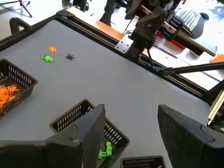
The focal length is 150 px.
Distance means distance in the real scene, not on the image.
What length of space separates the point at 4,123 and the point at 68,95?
0.548 feet

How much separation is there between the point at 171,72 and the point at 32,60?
0.519 meters

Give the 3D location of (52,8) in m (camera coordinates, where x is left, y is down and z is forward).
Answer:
(0.905, -1.155, 2.300)

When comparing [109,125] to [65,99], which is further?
[65,99]

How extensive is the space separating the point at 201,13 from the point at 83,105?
1.337m

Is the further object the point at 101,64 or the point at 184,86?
the point at 184,86

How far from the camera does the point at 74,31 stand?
647mm

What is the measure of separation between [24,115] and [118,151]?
24.8cm

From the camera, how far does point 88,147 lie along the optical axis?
6.7cm

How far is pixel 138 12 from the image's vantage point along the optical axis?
1.241 ft

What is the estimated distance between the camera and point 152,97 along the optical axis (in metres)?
0.561

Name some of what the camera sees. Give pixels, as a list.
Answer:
- green basket [102, 136]

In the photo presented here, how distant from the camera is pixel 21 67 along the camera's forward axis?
0.454 meters

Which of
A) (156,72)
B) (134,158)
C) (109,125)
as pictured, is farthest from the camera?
(156,72)

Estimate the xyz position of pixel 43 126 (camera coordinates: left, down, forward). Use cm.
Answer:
(16.9, 10.4, 37.1)

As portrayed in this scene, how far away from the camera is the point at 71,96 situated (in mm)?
450

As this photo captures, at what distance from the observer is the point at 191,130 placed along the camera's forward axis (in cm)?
6.5

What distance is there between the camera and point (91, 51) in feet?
1.979
